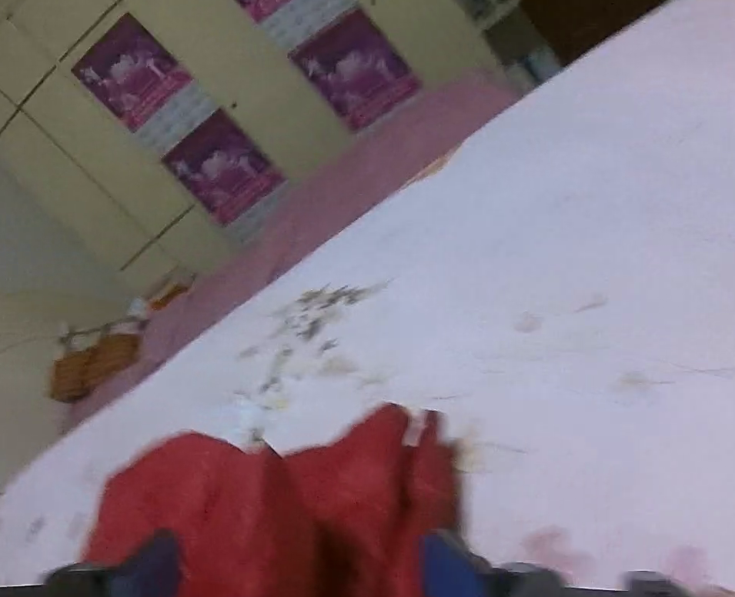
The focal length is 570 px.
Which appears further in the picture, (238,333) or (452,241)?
(238,333)

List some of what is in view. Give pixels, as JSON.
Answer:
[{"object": "jacket", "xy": [302, 525]}]

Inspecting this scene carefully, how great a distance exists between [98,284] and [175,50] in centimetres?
115.0

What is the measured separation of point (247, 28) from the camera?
7.404ft

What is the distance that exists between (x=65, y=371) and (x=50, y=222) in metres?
0.915

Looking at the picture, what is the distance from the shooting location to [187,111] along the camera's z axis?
2.409m

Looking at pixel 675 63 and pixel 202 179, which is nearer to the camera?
pixel 675 63

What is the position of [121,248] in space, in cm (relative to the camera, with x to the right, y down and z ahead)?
(-119.4, -28.0, 267.7)

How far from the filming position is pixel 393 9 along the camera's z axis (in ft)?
7.468

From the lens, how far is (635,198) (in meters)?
0.373

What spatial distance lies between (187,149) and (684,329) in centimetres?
253.1

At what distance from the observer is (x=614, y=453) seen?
0.773 feet

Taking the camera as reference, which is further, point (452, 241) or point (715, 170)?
point (452, 241)

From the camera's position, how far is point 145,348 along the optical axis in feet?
6.714

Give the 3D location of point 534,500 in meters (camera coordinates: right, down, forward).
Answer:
(0.078, 0.089, 0.244)

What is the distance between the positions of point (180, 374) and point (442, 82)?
213.6 centimetres

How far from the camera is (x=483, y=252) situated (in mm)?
450

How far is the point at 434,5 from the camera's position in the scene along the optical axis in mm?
2279
